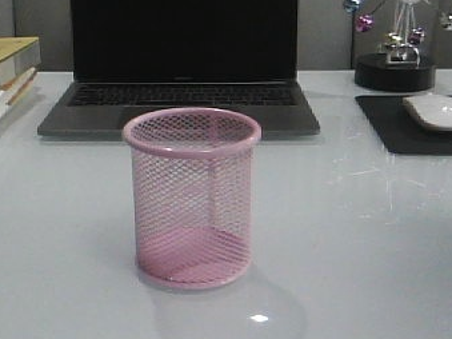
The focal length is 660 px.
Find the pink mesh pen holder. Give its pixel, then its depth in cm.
(194, 166), 39.4 cm
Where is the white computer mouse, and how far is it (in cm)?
(435, 111), 70.2 cm
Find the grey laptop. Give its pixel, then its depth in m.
(163, 15), 0.866 m
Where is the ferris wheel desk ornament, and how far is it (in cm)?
(398, 66), 87.7 cm
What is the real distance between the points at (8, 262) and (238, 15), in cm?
52.3
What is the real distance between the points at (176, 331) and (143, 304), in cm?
3.7
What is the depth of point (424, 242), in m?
0.496
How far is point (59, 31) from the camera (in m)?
1.222
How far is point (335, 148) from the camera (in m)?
0.683
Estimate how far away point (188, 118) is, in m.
0.465
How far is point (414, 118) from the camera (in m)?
0.715
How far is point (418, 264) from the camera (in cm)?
46.5
